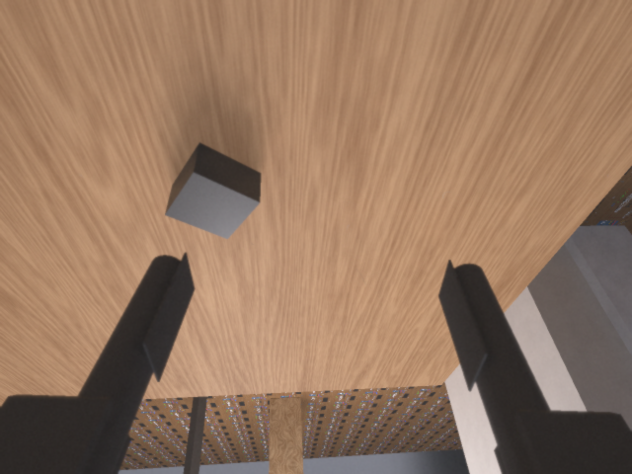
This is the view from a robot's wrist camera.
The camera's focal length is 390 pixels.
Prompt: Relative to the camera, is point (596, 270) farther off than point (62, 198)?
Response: Yes

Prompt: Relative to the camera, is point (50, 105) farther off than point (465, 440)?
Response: No

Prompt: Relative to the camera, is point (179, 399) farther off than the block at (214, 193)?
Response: Yes

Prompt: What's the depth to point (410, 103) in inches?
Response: 6.1in

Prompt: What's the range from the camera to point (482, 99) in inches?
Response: 6.1in

